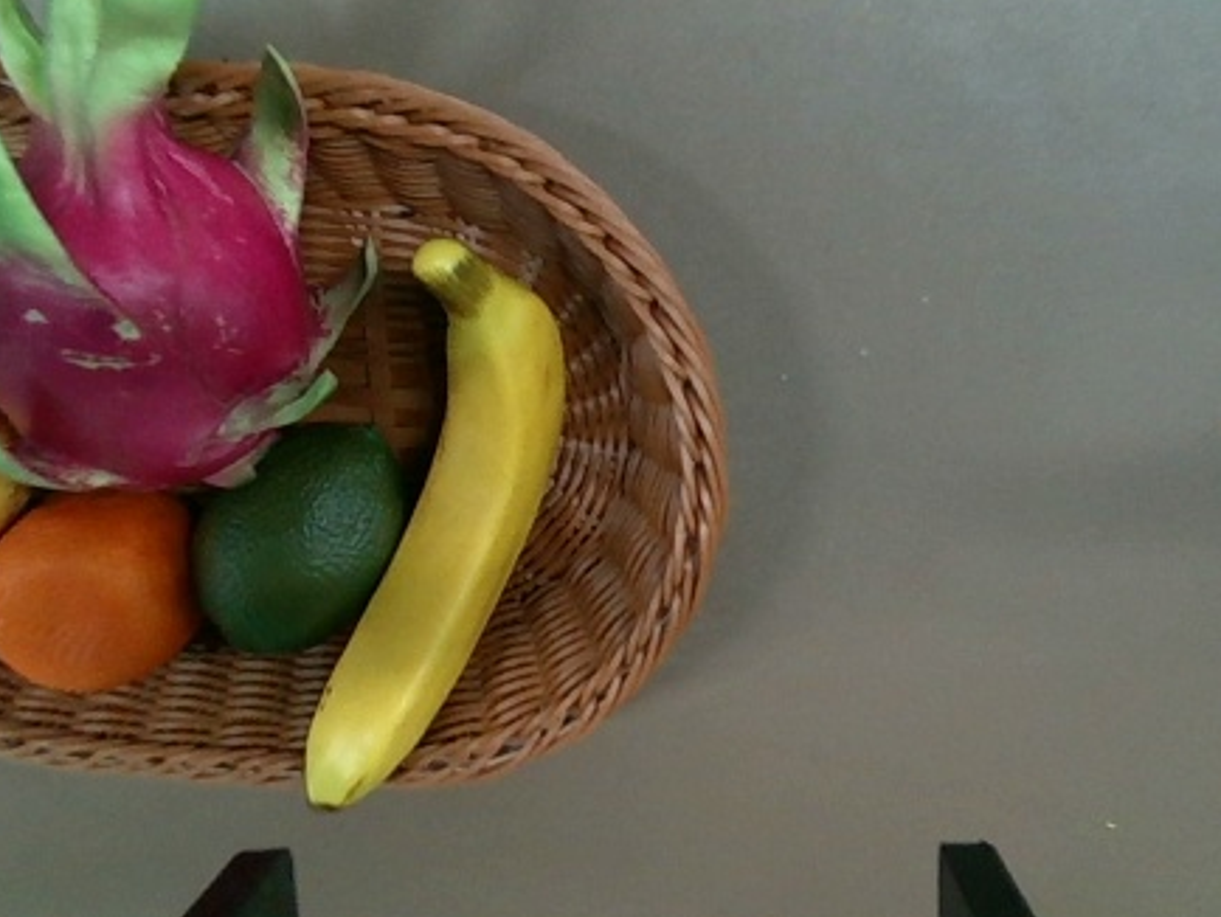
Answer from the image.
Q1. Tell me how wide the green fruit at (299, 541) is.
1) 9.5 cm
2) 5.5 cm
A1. 2

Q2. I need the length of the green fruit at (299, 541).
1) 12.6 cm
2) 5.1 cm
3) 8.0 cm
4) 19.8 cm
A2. 3

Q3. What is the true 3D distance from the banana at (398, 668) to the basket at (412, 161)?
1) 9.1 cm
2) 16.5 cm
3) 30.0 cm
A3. 2

